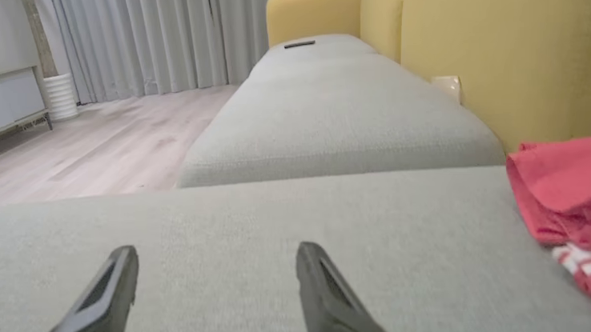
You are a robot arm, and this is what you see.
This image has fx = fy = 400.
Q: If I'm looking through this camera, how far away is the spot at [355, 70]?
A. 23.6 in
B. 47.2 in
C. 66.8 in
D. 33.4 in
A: B
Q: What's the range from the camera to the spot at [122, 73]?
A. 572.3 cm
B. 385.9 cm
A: B
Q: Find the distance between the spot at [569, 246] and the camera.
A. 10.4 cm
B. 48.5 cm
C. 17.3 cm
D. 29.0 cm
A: D
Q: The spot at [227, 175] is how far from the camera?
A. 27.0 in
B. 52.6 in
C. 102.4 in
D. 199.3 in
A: A
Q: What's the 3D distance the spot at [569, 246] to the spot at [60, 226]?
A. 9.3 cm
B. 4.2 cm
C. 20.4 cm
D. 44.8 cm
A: D
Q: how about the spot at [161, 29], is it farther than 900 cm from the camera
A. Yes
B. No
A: B
